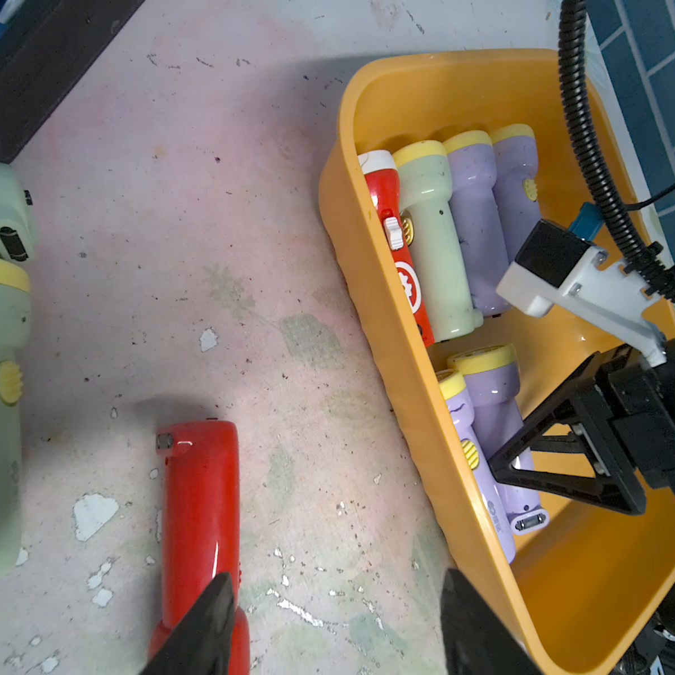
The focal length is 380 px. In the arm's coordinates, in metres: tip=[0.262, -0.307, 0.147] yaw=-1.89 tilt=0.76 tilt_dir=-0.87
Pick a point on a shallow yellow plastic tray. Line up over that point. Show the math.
Shallow yellow plastic tray: at (580, 592)
Spot straight below the gripper: (243, 500)
Error right in the picture ≈ 0.235 m
Error up in the picture ≈ -0.075 m
Picture right, in the arm's axes = (cos(yaw), sin(yaw)) = (cos(-1.89), sin(-1.89)) = (-0.314, -0.949)
Picture up, in the arm's axes = (-sin(yaw), cos(yaw)) = (0.949, -0.314)
Move = error right × picture right + error up × picture up = 0.235 × (-0.314, -0.949) + (-0.075) × (0.949, -0.314) = (-0.145, -0.199) m
New position = tip + move = (0.262, -0.307) + (-0.145, -0.199) = (0.117, -0.506) m
Distance to move = √((-0.145)² + (-0.199)²) = 0.246 m
Lined up to begin with (within 0.02 m)? 0.246 ≥ 0.02, so no
